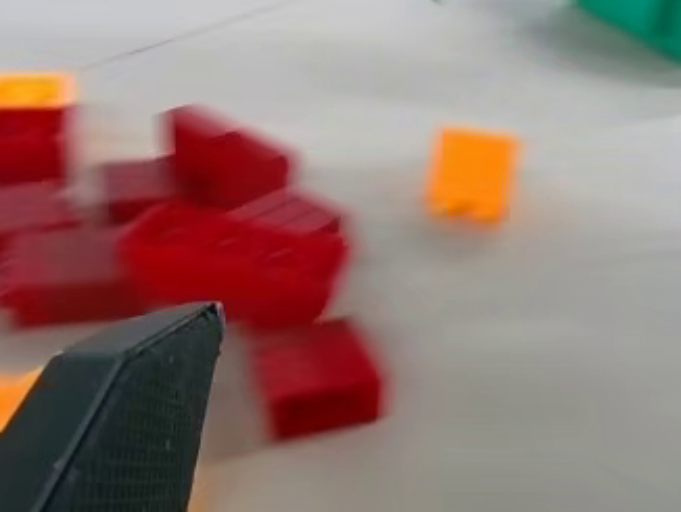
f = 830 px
**Question:** Measure the straight-line distance from point 5,130 to point 464,193. Give it in centimetres. A rough figure will do. Tell me briefly.
**Answer:** The actual distance between point 5,130 and point 464,193 is close to 18 cm.

**Question:** Of point 172,278 and point 5,130, which is a longer way from the camera? Tell me briefly.
**Answer:** Between point 172,278 and point 5,130, the one lying at greater depth is point 5,130.

**Question:** Point 249,314 or point 464,193, farther from camera? Tell me briefly.
**Answer:** Of point 249,314 and point 464,193, the one farther from the camera is point 464,193.

**Question:** How far is point 130,295 from me, looking through this camera, in centimetres? A rough figure will do. Tell me briefly.
**Answer:** The camera is separated from point 130,295 by 26 cm.

**Question:** Depth estimate for point 468,187, please. Give it in centimetres. A rough figure will do. Tell me briefly.
**Answer:** The depth of point 468,187 is 33 cm.

**Question:** Checking: how far is point 464,176 from my camera right now, in centimetres? A rough figure will do. Tell me briefly.
**Answer:** Point 464,176 sits 33 cm from the camera.

